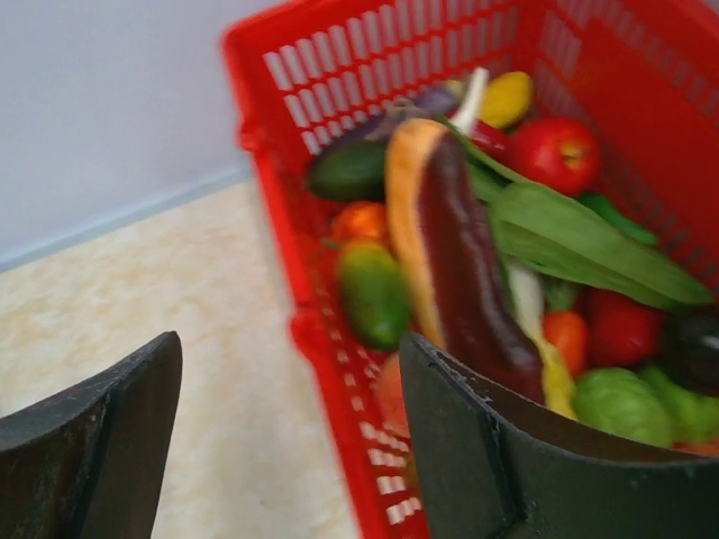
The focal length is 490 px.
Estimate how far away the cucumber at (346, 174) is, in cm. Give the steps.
True size: about 5.2 cm
Edges: (346, 146), (346, 201)
Size in pixels = 201 - 146 = 55 px
Distance = focal length * true size / size in pixels = 490 * 5.2 / 55 = 46.3 cm
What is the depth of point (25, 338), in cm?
63.7
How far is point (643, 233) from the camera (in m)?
0.410
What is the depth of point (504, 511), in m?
0.074
